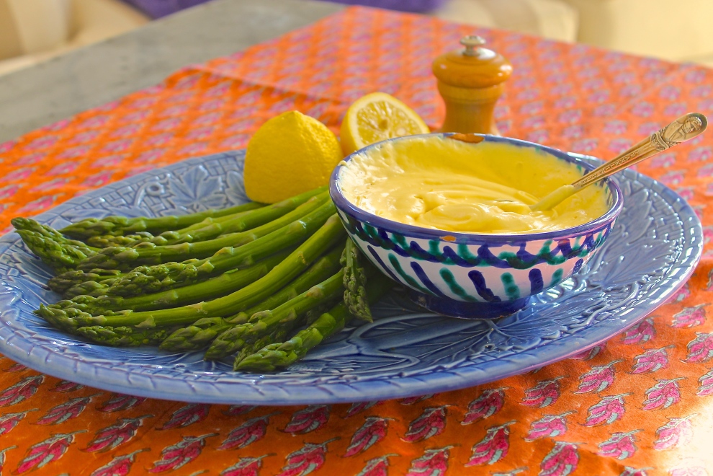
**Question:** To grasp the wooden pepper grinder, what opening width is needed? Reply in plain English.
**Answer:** The wooden pepper grinder: about 1.7 inches.

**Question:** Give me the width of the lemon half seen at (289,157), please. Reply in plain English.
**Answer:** 2.4 inches, roughly.

